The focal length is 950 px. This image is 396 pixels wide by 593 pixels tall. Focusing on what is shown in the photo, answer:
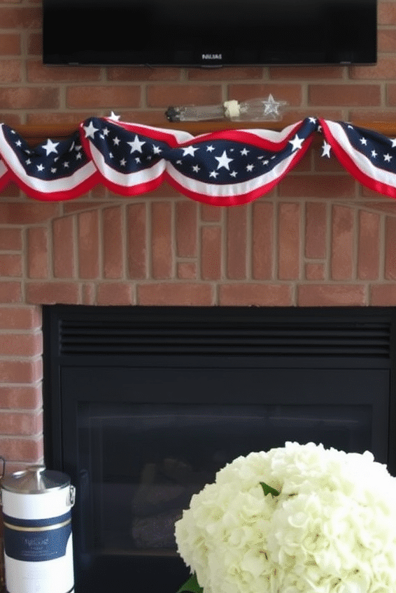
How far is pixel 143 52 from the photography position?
8.04ft

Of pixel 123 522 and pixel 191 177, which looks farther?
pixel 123 522

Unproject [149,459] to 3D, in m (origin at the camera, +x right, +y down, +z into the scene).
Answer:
(-0.14, 0.46, 2.69)

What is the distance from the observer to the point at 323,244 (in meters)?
2.49

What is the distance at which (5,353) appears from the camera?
261cm

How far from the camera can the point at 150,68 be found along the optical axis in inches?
98.7

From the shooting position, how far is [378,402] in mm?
2588

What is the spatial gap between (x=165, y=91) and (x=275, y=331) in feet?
2.32

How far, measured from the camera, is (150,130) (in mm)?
2291

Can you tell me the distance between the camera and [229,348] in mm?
2594

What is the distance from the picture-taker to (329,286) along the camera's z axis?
251 cm

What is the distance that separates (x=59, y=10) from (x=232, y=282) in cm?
84

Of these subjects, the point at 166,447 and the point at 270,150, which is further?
the point at 166,447

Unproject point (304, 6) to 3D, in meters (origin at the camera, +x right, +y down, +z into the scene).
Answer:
(0.28, -0.75, 2.43)

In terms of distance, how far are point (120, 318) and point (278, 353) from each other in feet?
1.46

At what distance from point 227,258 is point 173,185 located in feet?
0.96

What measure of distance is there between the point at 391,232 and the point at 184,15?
780 millimetres

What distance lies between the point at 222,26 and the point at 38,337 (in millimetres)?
968

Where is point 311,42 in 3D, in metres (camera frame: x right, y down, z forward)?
(0.29, -0.65, 2.42)

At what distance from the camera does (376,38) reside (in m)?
2.43
